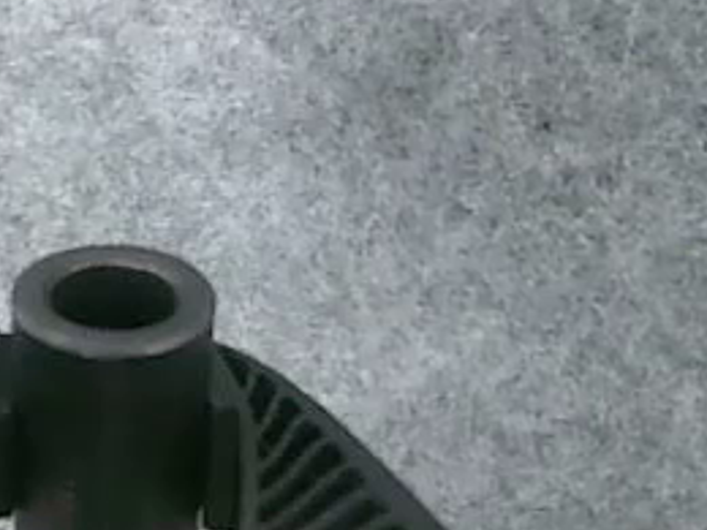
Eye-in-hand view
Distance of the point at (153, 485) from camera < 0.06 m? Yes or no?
No
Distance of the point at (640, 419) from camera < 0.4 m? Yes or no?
Yes
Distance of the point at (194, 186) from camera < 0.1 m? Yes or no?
No
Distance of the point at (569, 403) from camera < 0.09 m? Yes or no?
No
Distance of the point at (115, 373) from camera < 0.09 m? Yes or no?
No
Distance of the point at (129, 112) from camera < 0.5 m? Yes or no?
Yes
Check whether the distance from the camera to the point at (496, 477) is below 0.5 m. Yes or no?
Yes
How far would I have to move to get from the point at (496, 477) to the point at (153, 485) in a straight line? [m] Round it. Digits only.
0.10
